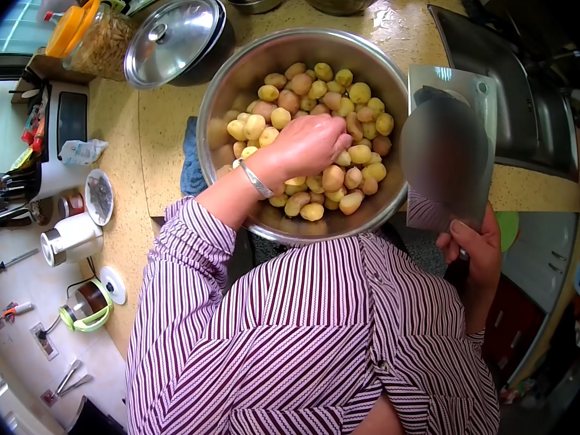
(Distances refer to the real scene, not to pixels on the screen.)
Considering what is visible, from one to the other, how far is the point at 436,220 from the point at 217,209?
0.299m

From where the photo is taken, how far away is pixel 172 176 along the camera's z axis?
0.460 meters

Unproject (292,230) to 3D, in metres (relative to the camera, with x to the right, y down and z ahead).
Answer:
(0.004, 0.022, 0.388)

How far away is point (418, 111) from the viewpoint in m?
0.315

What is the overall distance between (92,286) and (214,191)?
0.826 meters

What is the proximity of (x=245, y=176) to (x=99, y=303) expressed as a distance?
0.810 metres

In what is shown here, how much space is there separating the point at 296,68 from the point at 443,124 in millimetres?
282

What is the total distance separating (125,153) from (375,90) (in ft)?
2.022

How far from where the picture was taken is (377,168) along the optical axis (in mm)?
340

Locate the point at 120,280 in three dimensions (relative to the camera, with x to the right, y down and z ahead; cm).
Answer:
(-56.2, 21.0, 56.3)

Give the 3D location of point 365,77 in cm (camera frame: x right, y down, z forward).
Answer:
(13.0, -23.7, 31.1)

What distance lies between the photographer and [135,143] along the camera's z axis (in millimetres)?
458

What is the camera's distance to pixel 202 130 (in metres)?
0.313

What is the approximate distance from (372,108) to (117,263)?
80.1cm

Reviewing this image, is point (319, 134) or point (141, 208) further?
point (141, 208)

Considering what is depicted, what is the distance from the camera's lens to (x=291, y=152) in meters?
0.257

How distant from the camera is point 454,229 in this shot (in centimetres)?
20.9

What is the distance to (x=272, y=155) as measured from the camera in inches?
10.06

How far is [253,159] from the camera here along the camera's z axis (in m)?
0.258
